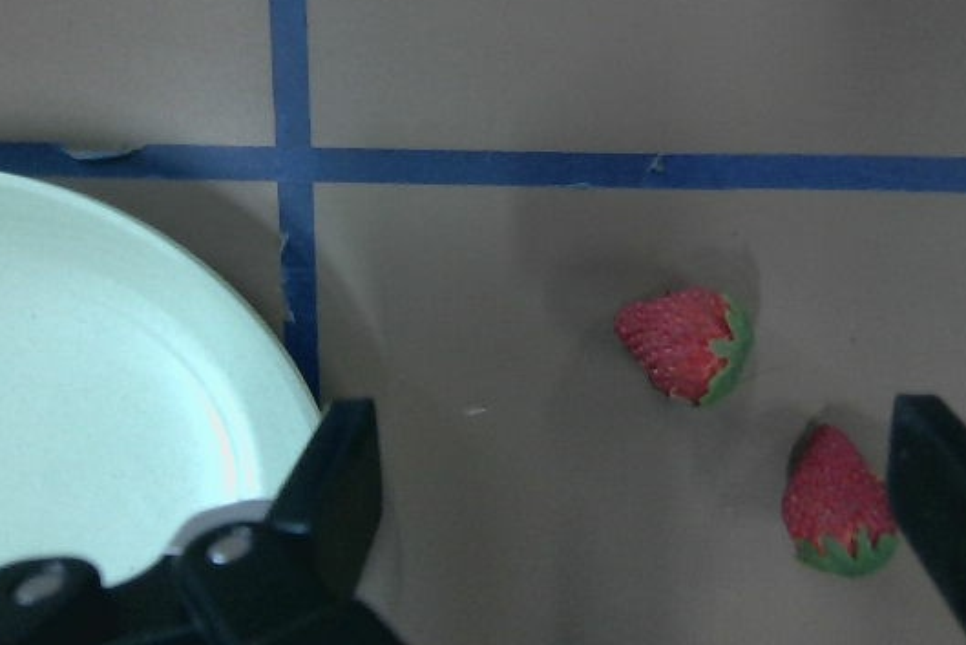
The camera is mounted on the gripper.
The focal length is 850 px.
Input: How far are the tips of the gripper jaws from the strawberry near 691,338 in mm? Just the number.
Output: 64
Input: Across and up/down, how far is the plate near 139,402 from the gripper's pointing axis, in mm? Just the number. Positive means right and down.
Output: (-136, 31)
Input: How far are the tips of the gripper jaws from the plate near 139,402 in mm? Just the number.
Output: 159
